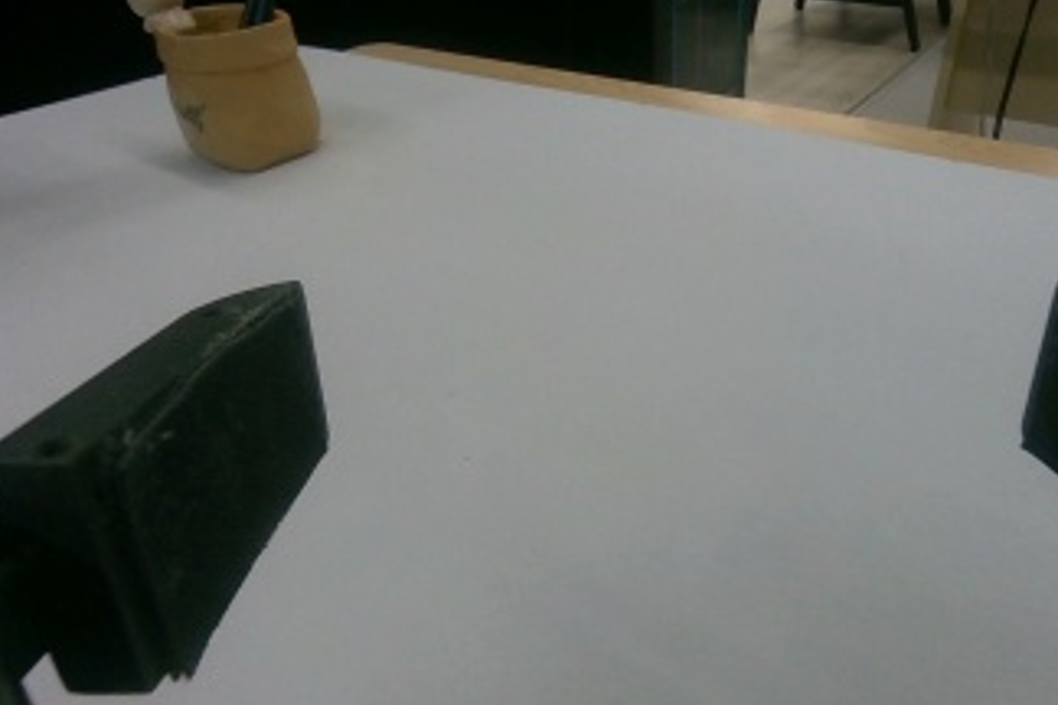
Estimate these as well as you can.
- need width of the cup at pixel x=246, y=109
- Around 7.1 centimeters across.
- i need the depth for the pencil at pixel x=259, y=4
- It's about 40.9 centimeters away.
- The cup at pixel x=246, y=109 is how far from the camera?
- I'd say 39.1 centimeters.
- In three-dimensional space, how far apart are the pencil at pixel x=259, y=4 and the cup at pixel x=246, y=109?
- Straight line: 6.9 centimeters.
